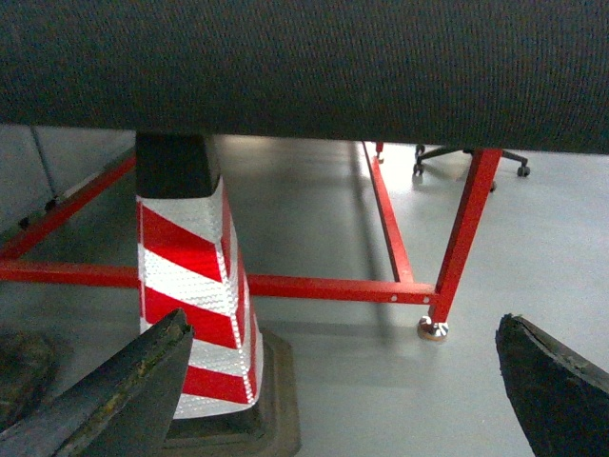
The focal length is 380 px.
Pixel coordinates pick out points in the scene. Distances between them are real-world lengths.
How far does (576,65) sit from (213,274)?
0.52m

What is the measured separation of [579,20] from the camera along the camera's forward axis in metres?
0.11

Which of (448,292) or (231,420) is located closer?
(231,420)

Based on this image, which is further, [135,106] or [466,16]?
[135,106]

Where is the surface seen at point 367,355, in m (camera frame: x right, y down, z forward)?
(0.139, 0.291, 0.936)

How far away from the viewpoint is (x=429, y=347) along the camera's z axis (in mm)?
965

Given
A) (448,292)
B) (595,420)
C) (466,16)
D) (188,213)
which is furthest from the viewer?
(448,292)

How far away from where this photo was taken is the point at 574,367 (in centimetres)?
7.7

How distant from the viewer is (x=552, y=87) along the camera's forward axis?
124 millimetres

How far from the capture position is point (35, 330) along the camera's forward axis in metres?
0.95

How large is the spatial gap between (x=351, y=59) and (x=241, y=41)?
0.118 ft

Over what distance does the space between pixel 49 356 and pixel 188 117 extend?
92.1cm

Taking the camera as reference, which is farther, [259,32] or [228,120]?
[228,120]

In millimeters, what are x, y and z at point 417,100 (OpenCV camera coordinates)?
(36, -46, 129)

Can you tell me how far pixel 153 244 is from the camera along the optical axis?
0.54 meters

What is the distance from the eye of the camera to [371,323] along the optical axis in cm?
102.3

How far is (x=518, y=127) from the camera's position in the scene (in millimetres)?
135

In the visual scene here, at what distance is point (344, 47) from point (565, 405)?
111 mm

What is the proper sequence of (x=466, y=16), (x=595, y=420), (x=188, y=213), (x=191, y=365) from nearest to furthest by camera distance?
1. (x=595, y=420)
2. (x=466, y=16)
3. (x=188, y=213)
4. (x=191, y=365)

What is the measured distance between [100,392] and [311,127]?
0.357 ft

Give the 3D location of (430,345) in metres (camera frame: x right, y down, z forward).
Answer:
(0.304, 0.276, 0.970)

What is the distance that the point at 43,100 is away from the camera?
139mm

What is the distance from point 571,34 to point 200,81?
0.12 meters
